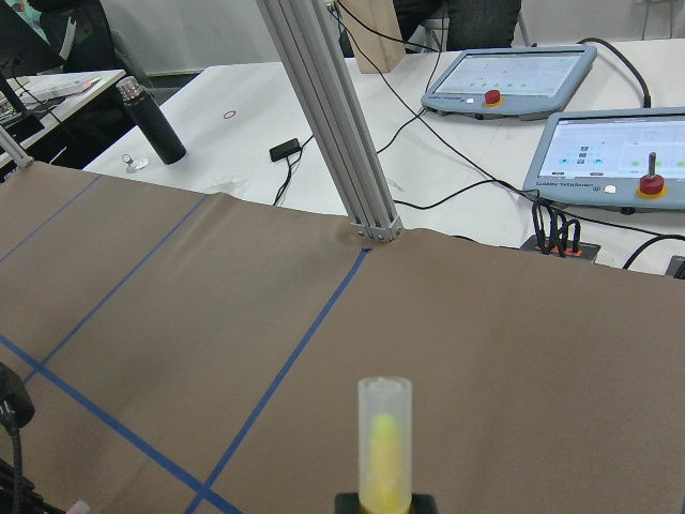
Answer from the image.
Give me the depth of point x=338, y=422.
Answer:
Maybe 0.516 m.
How far into the scene is point x=639, y=433, counting from the camera?
Answer:
0.415 m, roughly.
Point x=160, y=329: less than 0.46 m from camera? Return a boolean.
Answer:
False
Judging by depth only, is point x=325, y=277 nearer to the viewer than point x=533, y=267? Return a boolean.
Answer:
False
camera distance: point x=215, y=181 less than point x=641, y=475? Return a boolean.
Answer:
False
